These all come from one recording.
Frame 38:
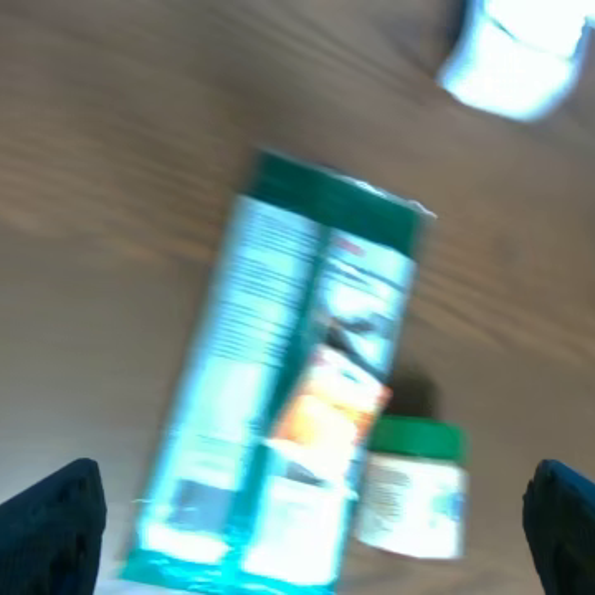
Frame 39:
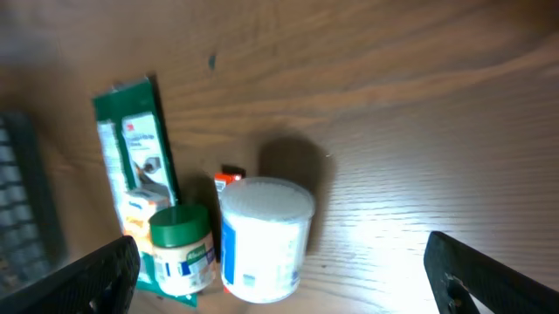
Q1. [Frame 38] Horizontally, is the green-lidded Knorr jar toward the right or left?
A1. right

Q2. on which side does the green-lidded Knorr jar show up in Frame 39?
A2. left

